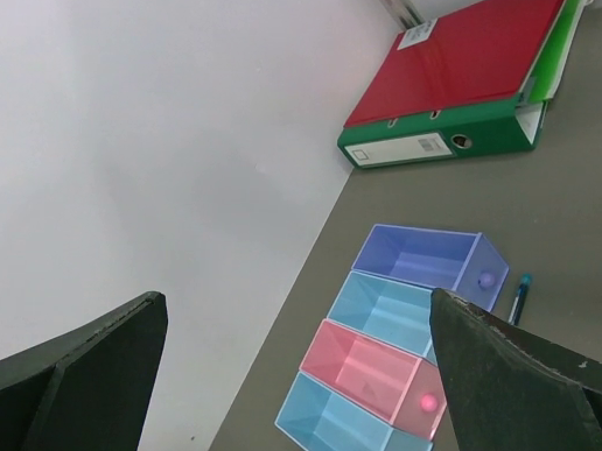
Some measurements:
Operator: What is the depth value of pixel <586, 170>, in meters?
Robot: 0.525 m
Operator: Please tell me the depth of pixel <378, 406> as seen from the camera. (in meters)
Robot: 0.546 m
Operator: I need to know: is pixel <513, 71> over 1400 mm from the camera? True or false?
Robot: False
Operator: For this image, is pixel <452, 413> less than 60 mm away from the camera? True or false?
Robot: False
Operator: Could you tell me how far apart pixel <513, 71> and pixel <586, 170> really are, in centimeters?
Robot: 15.8 cm
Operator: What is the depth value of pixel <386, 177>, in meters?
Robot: 0.774 m
